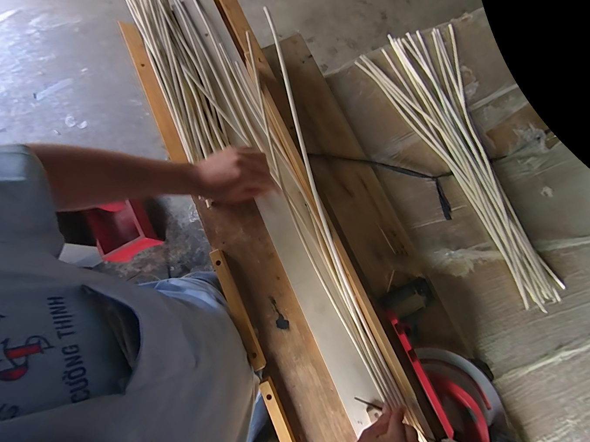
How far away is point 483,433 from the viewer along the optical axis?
1.422 ft

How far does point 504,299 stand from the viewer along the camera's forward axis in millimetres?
595

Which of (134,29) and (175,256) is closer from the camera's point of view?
(134,29)

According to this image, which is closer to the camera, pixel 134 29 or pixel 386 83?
pixel 134 29

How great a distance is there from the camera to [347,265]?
0.45 metres

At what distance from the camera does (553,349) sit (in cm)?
57.0

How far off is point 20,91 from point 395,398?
2.50 metres

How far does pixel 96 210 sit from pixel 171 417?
136.3 cm

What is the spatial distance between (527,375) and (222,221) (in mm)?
739

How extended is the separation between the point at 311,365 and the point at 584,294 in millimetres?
652

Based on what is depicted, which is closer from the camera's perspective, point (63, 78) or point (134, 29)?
point (134, 29)

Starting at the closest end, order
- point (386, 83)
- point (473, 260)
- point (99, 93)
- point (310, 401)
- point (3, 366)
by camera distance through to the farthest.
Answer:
point (3, 366)
point (310, 401)
point (473, 260)
point (386, 83)
point (99, 93)

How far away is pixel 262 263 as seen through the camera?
0.50m

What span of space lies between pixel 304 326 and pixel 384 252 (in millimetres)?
262

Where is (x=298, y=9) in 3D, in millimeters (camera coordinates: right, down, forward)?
(21, -1359, 1647)

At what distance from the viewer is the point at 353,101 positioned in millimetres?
692

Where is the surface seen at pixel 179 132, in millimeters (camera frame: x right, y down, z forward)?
(-232, -179, 517)

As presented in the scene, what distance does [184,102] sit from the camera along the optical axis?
0.52 m

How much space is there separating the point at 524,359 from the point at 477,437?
0.25m

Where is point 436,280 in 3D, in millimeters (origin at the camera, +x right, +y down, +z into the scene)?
(329, 138, 598)

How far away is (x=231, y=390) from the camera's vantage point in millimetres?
340

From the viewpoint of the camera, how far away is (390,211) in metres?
0.63

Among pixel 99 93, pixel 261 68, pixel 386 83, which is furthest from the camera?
pixel 99 93
